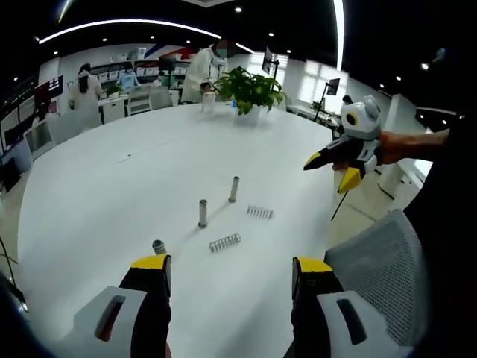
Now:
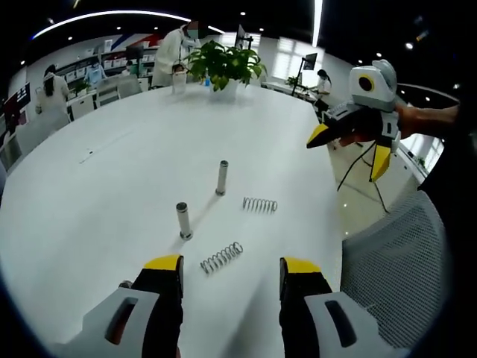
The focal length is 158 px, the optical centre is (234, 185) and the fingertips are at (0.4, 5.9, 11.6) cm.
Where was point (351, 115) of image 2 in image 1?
[342, 145]
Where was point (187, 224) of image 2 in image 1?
[204, 216]
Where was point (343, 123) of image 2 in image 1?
[335, 151]
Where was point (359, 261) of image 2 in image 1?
[338, 268]
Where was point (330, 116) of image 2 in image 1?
[325, 148]
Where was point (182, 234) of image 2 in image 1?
[200, 224]
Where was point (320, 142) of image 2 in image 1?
[315, 166]
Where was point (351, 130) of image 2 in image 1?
[342, 156]
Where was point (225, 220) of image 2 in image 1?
[232, 219]
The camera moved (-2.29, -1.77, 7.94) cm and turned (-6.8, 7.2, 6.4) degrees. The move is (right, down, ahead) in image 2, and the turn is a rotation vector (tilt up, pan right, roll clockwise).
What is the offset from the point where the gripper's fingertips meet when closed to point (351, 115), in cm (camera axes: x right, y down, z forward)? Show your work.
Match in image 1: (342, 145)
Lens distortion: too large to triangulate
Estimated depth ~ 17.8 cm
Right of the camera ~ 18.3 cm
Down from the camera ~ -10.9 cm
Offset = (right, down, depth) - fingertips = (18.3, -10.9, 17.8) - (0.4, 5.9, 11.6) = (17.9, -16.8, 6.2) cm
If I closed now, would that point be between the fingertips? no
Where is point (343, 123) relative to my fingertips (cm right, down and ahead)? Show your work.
Match in image 1: (335, 151)
Lens distortion: too large to triangulate
Estimated depth ~ 18.7 cm
Right of the camera ~ 17.0 cm
Down from the camera ~ -9.7 cm
Offset = (right, down, depth) - fingertips = (17.0, -9.7, 18.7) - (0.4, 5.9, 11.6) = (16.6, -15.6, 7.1) cm
If I closed now, would that point be between the fingertips? no
